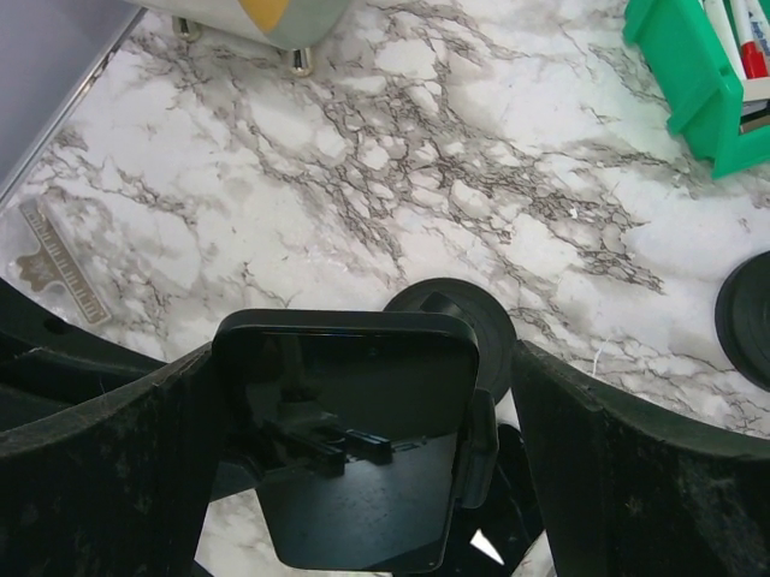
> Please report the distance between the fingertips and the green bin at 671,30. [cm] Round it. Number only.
36
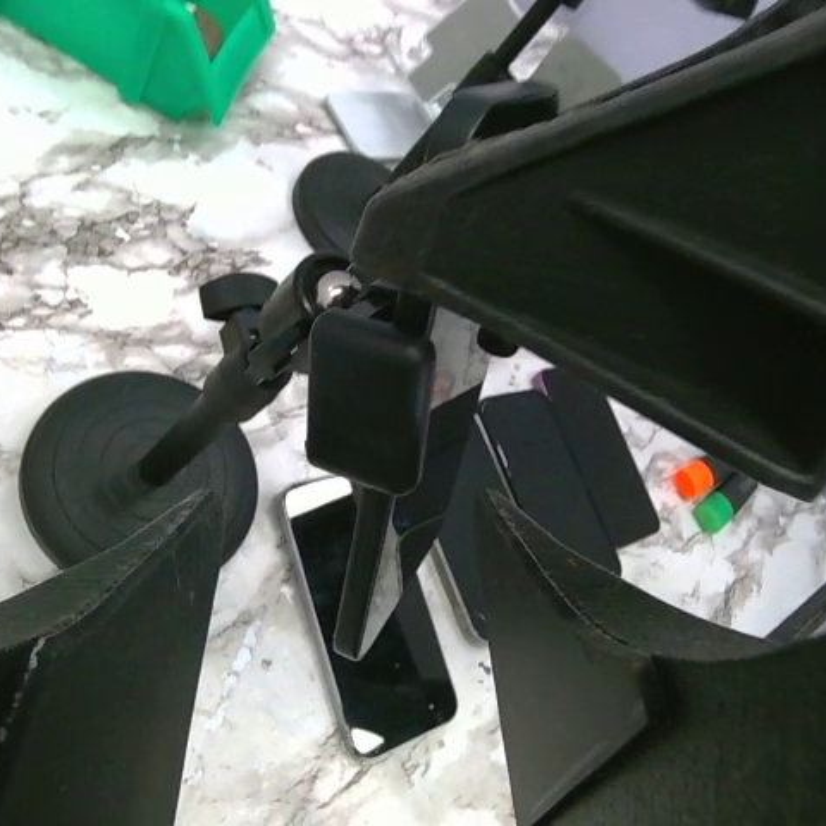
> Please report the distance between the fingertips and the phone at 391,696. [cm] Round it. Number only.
24
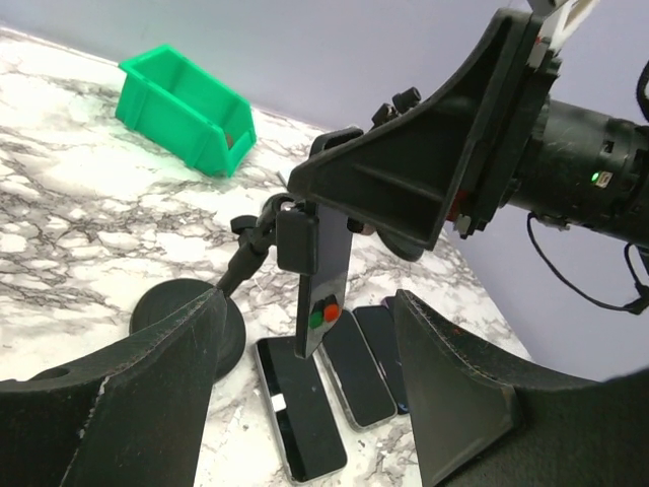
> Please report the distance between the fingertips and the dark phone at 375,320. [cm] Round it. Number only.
43
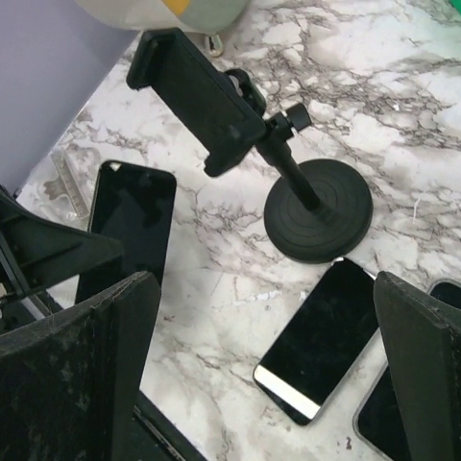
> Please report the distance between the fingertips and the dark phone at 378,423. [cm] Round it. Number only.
22
